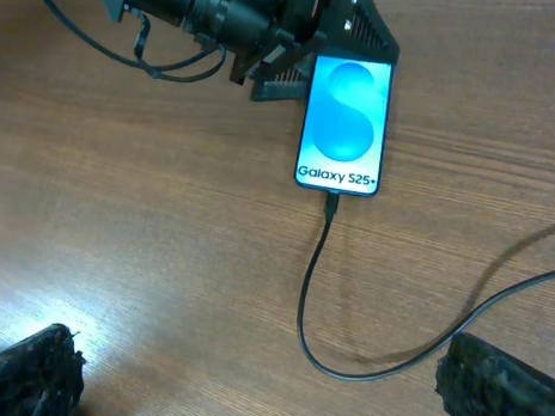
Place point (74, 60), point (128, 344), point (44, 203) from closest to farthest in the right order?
point (128, 344)
point (44, 203)
point (74, 60)

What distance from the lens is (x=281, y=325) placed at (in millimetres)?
338

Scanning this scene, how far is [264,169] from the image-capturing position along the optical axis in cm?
39.3

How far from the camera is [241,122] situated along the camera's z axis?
42.0cm

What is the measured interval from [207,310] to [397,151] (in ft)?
0.752

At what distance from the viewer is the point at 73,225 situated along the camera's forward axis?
0.443m

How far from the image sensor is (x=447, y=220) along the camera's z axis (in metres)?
0.326

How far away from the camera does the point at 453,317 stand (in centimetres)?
30.2

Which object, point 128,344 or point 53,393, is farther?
point 128,344

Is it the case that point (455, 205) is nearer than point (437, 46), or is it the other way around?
point (455, 205)

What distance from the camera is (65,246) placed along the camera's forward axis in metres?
0.437

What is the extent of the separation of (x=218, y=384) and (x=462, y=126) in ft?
1.026

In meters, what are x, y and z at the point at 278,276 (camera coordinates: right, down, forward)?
(0.000, 0.062, 0.353)

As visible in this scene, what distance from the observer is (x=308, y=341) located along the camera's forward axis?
32.8cm

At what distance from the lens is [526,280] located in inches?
11.65

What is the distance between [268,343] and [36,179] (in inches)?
14.61

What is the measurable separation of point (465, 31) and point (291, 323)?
1.053ft

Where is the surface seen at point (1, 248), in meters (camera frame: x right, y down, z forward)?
(-0.342, 0.050, 0.466)

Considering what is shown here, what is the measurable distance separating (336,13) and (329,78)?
0.120 metres

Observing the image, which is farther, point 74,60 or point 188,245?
point 74,60

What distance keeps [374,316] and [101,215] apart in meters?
0.314

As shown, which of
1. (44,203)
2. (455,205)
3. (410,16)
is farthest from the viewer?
(44,203)

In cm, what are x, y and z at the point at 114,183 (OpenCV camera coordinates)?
(-19.1, -2.9, 44.6)
